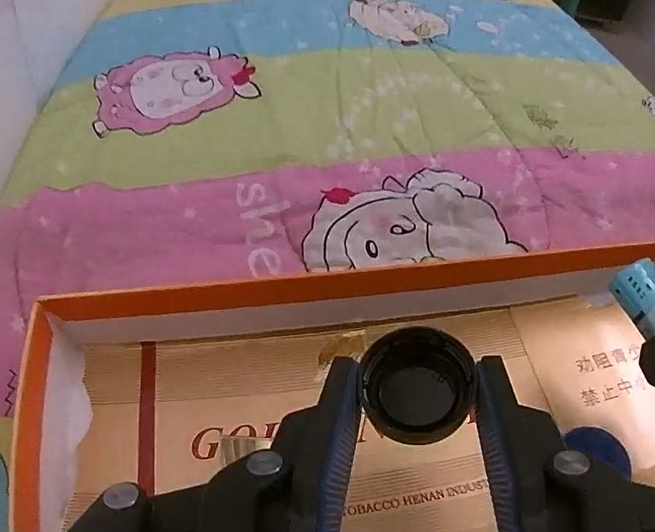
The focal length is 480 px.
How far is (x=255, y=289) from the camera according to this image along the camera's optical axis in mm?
163

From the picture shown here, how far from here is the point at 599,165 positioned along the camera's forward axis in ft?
0.845

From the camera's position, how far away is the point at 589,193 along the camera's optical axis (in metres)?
0.240

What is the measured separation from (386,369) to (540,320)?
3.93 inches

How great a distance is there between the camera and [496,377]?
0.333ft

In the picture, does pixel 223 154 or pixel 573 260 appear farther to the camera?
pixel 223 154

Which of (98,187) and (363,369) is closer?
(363,369)

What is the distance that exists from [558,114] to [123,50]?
33.7 cm

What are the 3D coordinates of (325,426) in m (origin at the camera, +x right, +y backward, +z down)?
(-0.001, -0.090, 0.031)

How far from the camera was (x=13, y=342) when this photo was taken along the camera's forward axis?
0.587 ft

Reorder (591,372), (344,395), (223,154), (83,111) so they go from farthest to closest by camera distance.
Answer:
(83,111) → (223,154) → (591,372) → (344,395)

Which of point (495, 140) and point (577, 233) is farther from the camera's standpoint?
point (495, 140)

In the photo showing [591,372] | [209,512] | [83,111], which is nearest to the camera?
[209,512]

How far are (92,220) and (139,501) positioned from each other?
187 mm

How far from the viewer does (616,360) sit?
17.3cm

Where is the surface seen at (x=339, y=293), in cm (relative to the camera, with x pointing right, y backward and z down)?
(0.4, -17.0, 1.0)

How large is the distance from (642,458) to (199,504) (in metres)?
0.159

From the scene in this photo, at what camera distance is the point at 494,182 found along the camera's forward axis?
0.791 ft

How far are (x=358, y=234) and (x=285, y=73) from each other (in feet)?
0.503

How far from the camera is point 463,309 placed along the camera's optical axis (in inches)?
7.38

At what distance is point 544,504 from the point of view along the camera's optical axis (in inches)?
2.55

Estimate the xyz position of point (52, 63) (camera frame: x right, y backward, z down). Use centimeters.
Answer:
(-23.3, -32.3, -15.8)

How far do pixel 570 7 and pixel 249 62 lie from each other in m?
0.812
